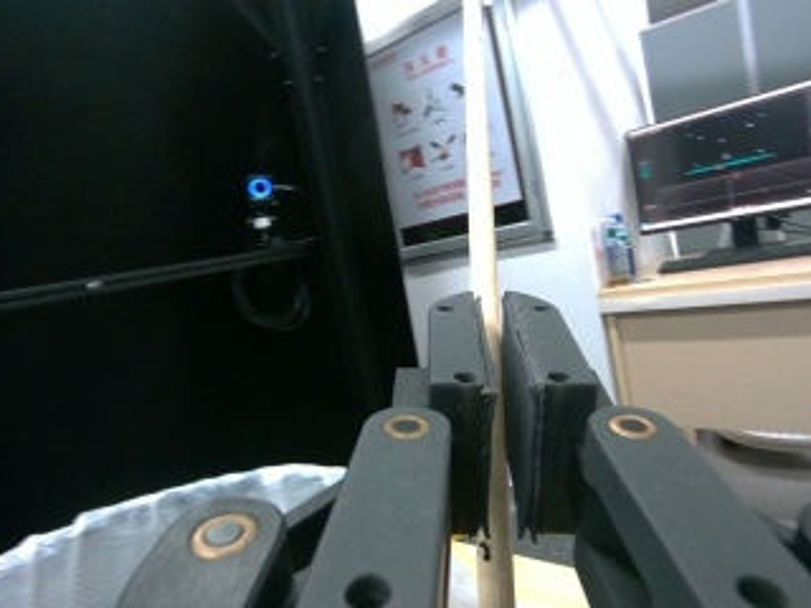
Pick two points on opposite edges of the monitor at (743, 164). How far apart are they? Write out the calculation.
True size ≈ 34.3 cm
Opposite edges: (726, 103), (758, 215)
Apparent size = √((758 - 726)² + (215 - 103)²) = 116 px
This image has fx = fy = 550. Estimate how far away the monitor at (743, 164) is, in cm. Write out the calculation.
Depth = focal length · true size / apparent size = 550 · 34.3 / 116 = 162.6 cm
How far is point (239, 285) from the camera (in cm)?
161.8
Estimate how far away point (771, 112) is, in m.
1.534
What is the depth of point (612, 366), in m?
1.619
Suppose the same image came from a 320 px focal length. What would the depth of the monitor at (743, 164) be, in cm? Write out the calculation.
Depth = focal length · true size / apparent size = 320 · 34.3 / 116 = 94.6 cm
